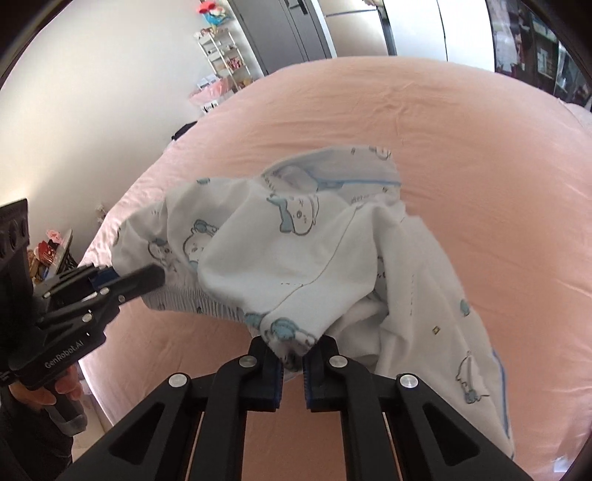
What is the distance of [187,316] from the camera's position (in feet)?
0.74

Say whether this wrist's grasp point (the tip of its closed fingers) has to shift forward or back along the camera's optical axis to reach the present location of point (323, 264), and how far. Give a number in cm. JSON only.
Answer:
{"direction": "back", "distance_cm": 2.2}

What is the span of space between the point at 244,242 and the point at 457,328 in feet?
0.45

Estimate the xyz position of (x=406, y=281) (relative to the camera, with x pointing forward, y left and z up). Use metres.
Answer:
(0.110, -0.058, -0.012)

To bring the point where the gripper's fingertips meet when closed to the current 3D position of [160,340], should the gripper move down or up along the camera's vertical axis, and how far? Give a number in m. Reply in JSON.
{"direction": "down", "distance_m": 0.059}

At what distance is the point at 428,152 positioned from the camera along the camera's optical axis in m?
0.26

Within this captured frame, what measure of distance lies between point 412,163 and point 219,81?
204.1 centimetres

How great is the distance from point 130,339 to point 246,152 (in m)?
0.37

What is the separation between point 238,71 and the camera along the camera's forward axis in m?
1.70

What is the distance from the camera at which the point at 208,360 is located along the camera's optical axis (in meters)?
0.19

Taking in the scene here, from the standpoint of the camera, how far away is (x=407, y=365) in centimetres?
11.3

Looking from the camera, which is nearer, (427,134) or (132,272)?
(132,272)

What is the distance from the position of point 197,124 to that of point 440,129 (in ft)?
2.49

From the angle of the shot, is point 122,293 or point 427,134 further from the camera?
point 427,134

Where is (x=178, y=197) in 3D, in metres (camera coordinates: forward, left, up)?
(0.139, 0.081, 0.042)

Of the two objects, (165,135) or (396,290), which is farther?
(165,135)

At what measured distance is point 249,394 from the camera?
0.07m

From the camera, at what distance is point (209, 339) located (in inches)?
7.97

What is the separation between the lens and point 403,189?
9.14 inches

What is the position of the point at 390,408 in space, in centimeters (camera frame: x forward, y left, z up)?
(6.4, -3.3, -5.3)

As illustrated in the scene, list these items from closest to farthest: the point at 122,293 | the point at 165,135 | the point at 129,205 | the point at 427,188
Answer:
1. the point at 122,293
2. the point at 427,188
3. the point at 129,205
4. the point at 165,135

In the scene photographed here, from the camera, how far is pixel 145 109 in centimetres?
128.6

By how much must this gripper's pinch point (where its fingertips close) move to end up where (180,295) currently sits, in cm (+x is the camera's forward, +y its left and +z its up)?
(2.6, 8.9, 0.8)

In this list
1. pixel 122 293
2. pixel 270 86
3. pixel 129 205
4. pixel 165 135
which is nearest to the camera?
pixel 122 293

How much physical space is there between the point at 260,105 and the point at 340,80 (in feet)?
0.83

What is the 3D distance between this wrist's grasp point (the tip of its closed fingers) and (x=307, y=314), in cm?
4.2

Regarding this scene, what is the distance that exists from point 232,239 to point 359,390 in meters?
0.09
